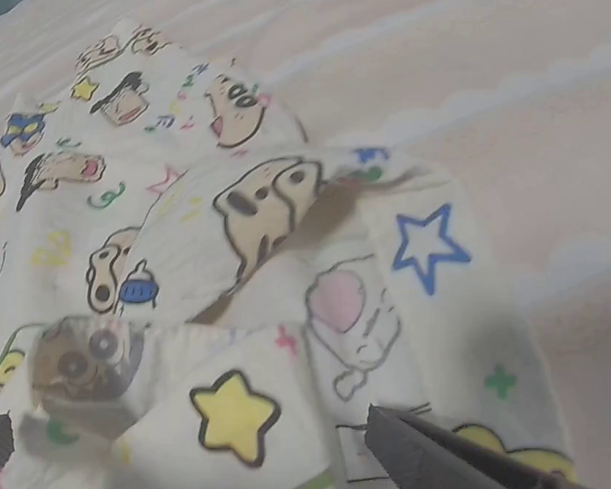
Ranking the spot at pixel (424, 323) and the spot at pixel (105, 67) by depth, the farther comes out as the spot at pixel (105, 67).
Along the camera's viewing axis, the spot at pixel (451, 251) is 11.9 cm out.
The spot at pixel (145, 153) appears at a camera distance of 18.0 cm.
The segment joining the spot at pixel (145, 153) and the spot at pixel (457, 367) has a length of 16.6 cm.
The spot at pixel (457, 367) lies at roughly 10.7 cm from the camera.
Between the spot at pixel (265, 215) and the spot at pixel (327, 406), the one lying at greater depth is the spot at pixel (265, 215).
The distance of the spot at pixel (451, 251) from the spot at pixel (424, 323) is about 2.3 cm.
